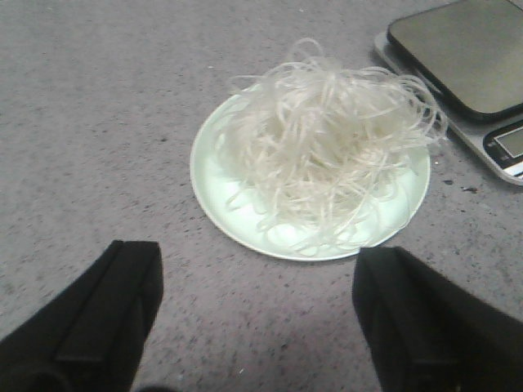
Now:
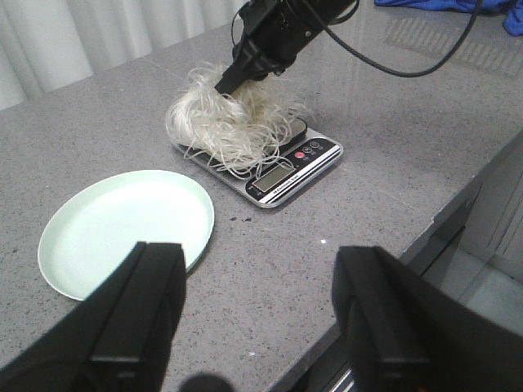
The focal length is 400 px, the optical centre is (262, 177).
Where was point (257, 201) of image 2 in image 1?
[501, 169]
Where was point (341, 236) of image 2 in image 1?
out of view
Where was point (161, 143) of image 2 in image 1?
[356, 43]
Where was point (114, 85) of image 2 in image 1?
out of view
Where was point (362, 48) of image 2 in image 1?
out of view
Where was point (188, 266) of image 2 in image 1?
[382, 238]
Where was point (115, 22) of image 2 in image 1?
out of view
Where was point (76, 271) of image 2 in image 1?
[231, 192]
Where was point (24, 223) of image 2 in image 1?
[178, 107]
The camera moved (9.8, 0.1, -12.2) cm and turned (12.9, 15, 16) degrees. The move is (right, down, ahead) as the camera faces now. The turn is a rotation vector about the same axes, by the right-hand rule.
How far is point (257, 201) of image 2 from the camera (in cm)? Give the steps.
In image 1: (501, 169)
Lens distortion: small
Without the rotation = (501, 169) rotated by (-12.9, -15, -16) degrees = (379, 210)
Disparity in x = 379 - 257 = 122 px
Pixels from centre = 379 - 262 = 117 px
Depth = (focal length * move right - pixels from centre * move ahead) / disparity = (400 * 9.8 - 117 * (-12.2)) / 122 = (3920 - (-1427.4)) / 122 = 5347.4 / 122 = 43.8 cm
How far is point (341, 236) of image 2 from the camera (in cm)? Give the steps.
In image 1: out of view, so can't triangulate
Depth by eye ~ 42.9 cm
